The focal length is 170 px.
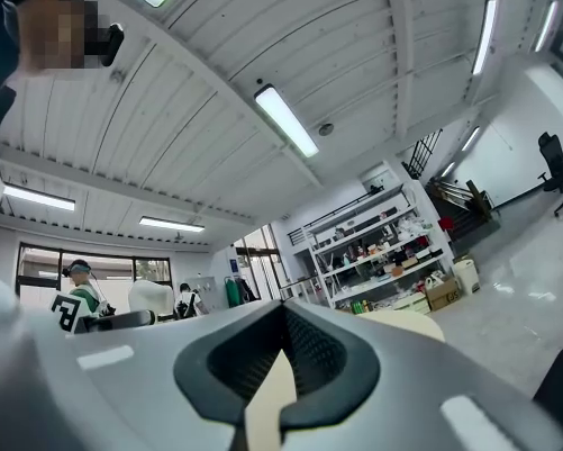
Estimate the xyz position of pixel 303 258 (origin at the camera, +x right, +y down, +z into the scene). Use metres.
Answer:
(0.668, 0.976, 4.982)

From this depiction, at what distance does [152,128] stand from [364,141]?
3.083 metres

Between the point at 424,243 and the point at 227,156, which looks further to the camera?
the point at 424,243

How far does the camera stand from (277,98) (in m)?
1.214

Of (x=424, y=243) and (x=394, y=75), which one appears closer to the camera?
(x=394, y=75)

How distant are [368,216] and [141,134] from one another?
378.8 centimetres

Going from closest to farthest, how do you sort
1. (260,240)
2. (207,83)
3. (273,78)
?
(207,83)
(273,78)
(260,240)

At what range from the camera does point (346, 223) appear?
9.524 feet

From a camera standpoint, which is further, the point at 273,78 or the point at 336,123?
the point at 336,123

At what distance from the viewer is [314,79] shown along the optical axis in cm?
140.3

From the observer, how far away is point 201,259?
4.046 meters

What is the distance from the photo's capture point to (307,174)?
8.961 feet

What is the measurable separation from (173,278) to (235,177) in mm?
2673

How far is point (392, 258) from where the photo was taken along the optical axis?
3.498m

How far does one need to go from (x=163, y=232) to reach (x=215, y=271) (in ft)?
5.405

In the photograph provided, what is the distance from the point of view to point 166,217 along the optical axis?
279.9 cm

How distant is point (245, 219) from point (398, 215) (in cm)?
302.8

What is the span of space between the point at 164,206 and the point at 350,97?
2.996 metres

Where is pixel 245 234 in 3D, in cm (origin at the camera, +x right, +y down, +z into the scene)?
(-87.3, 22.1, 407.0)

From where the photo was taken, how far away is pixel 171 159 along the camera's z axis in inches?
70.38

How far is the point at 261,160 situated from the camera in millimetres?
2344

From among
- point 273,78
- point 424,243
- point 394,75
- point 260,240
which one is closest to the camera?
point 273,78

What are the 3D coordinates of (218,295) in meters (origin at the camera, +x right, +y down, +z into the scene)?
(-1.586, 1.764, 4.001)
